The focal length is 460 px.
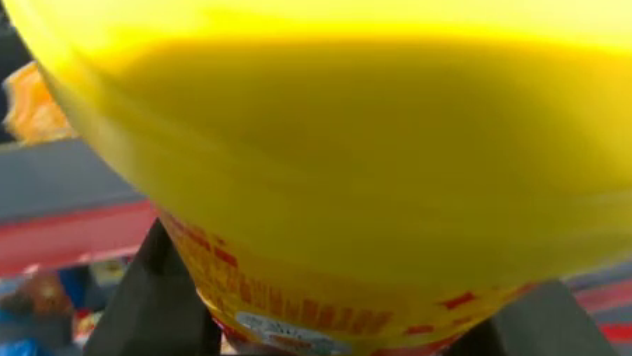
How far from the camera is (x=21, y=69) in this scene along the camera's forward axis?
1.029 feet

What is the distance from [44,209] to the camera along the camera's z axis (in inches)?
12.05

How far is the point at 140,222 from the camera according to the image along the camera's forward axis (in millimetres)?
326

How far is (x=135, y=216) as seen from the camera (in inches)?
12.73

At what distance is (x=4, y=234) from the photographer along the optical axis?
0.30 meters

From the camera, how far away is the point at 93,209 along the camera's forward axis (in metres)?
0.31

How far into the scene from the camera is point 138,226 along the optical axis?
12.91 inches
